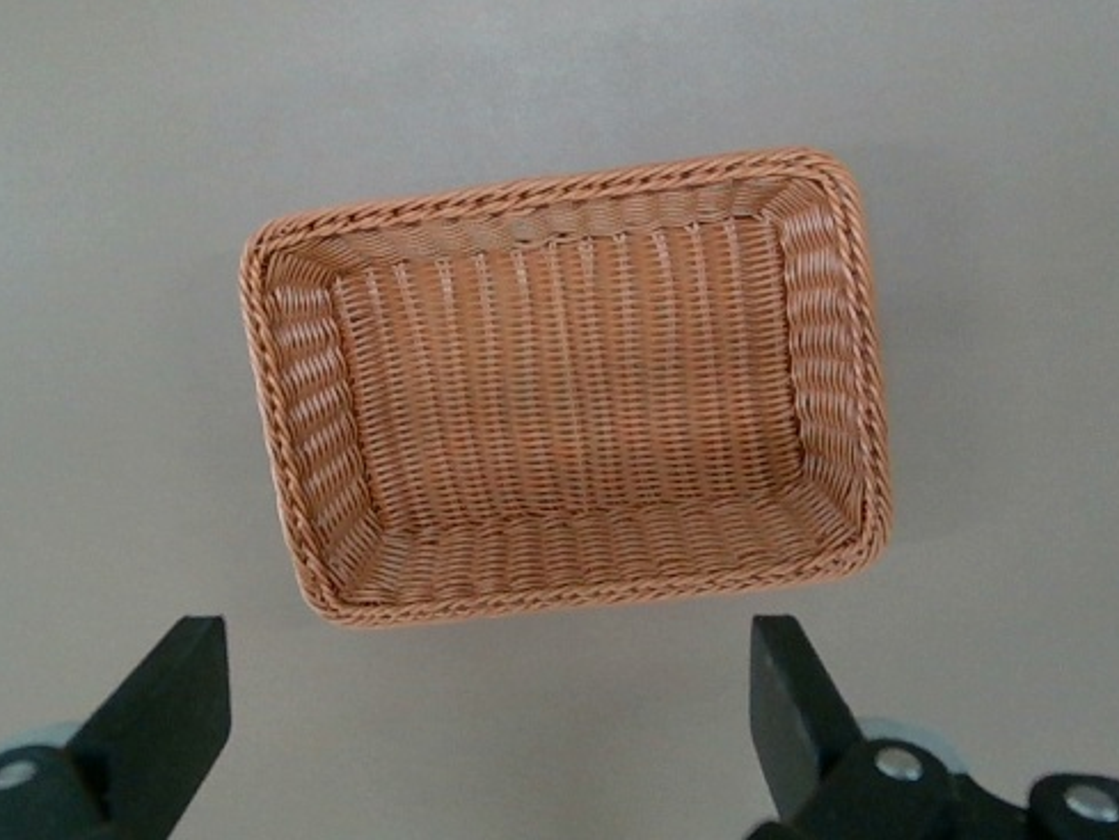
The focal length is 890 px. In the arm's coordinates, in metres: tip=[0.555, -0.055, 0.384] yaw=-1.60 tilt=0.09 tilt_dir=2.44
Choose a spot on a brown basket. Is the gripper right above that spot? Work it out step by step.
Brown basket: pixel (593, 387)
Going straight down, the gripper lands at: (566, 301)
Error right in the image ~ 0.016 m
Error up in the image ~ -0.054 m
Image right, in the arm's axes = (cos(yaw), sin(yaw)) = (cos(-1.60), sin(-1.60)) = (-0.029, -1.000)
Image up, in the arm's axes = (-sin(yaw), cos(yaw)) = (1.000, -0.029)
Move = error right * image right + error up * image up = 0.016 * (-0.029, -1.000) + (-0.054) * (1.000, -0.029) = (-0.054, -0.014) m
Goal = tip + move = (0.555, -0.055) + (-0.054, -0.014) = (0.501, -0.069) m
Distance to move = sqrt((-0.054)**2 + (-0.014)**2) = 0.056 m
Lined up (within 0.02 m)? 0.056 >= 0.02, so no
